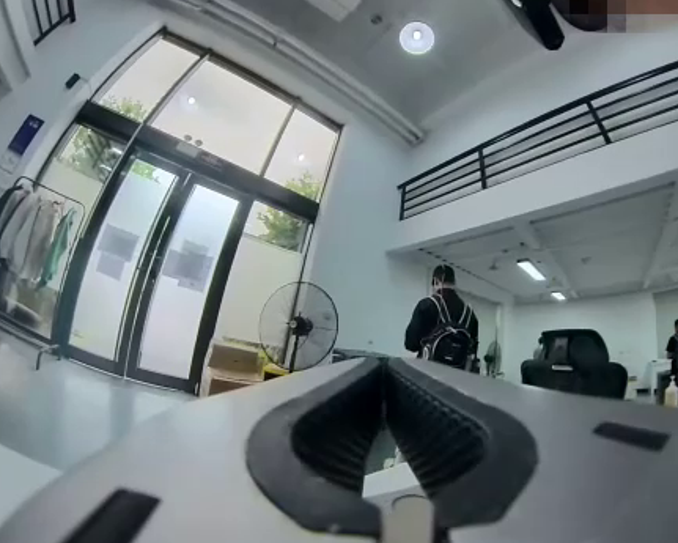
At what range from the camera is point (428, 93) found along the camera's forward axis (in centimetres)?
365.6

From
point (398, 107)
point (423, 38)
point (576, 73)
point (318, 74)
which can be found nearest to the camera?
point (576, 73)

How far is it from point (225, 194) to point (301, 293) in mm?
1668

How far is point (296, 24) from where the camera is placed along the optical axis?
2.984 meters

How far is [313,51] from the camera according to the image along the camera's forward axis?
269.6cm

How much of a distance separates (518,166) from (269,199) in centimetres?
317.3

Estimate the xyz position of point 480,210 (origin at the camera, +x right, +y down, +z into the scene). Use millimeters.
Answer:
(1603, -676, 2319)

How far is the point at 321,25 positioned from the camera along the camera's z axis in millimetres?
2975

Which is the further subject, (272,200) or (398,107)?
(398,107)

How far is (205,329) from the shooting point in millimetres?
2559

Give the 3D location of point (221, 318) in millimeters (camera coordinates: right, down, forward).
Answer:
(-1365, 561, 2684)

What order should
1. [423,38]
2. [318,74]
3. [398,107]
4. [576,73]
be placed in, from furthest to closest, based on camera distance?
[398,107] > [318,74] > [423,38] > [576,73]

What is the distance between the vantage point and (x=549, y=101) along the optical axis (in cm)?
175.0

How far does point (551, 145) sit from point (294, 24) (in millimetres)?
4694

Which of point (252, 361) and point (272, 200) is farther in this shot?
point (272, 200)

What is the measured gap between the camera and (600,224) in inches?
73.18

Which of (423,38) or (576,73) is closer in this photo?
(576,73)

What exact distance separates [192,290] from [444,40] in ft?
18.008

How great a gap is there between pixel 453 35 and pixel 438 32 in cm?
29.2

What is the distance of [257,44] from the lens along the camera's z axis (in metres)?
2.660

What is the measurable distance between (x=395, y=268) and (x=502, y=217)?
187.8 cm

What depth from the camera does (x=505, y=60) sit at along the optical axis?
2.196 meters

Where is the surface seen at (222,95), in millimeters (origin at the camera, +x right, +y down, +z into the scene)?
(-1821, -2490, 2806)
